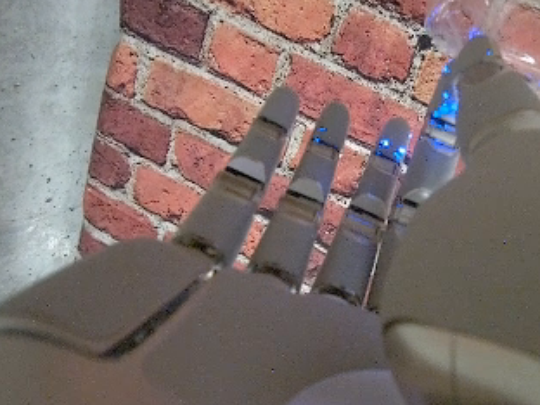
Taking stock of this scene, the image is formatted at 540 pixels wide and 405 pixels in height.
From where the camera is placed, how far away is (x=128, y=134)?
22.28 inches

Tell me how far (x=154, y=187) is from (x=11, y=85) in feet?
0.639

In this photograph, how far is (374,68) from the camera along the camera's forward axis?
0.420m

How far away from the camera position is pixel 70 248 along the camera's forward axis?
0.755 meters

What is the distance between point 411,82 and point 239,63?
204 mm

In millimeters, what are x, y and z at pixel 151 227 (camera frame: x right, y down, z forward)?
(-157, 33, 604)

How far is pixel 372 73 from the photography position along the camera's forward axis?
422 millimetres

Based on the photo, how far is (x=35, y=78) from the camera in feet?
1.937

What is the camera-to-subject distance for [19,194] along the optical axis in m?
0.649

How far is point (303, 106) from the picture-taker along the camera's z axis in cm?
46.5

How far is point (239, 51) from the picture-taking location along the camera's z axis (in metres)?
0.476

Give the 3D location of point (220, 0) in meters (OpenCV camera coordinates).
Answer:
(-0.050, -0.213, 0.468)

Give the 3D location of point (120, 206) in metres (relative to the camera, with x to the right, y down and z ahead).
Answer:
(-0.199, 0.006, 0.613)

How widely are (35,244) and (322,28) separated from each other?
555 millimetres

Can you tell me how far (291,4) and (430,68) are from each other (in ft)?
0.552

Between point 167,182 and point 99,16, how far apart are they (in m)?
0.252

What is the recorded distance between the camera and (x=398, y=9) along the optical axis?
0.395 meters
